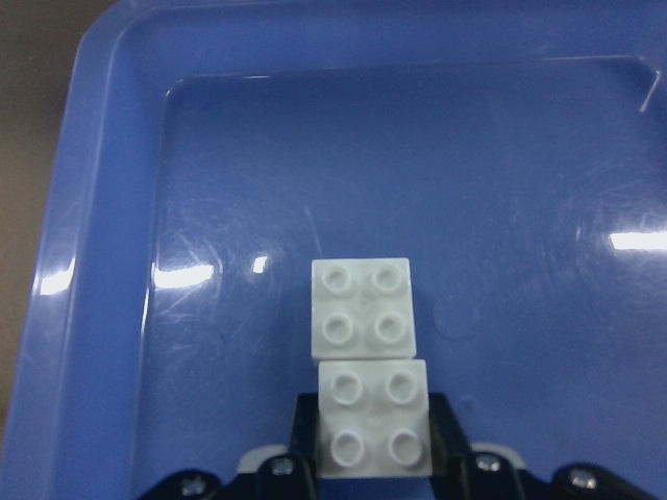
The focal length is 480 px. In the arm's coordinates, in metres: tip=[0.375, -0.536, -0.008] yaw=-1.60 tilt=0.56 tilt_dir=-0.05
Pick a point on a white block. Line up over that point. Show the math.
White block: at (373, 401)
Going straight down, the gripper lands at: (371, 424)
Gap right in the picture ~ -0.001 m
Gap up in the picture ~ 0.003 m
Picture right, in the arm's axes = (cos(yaw), sin(yaw)) = (cos(-1.60), sin(-1.60)) = (-0.029, -1.000)
Picture up, in the arm's axes = (-sin(yaw), cos(yaw)) = (1.000, -0.029)
Move = gap right * picture right + gap up * picture up = -0.001 * (-0.029, -1.000) + 0.003 * (1.000, -0.029) = (0.003, 0.001) m
Target = tip + move = (0.375, -0.536) + (0.003, 0.001) = (0.378, -0.535) m
Length of the move = sqrt(0.003**2 + 0.001**2) = 0.003 m
Already lined up (within 0.02 m)? 0.003 < 0.02, so yes
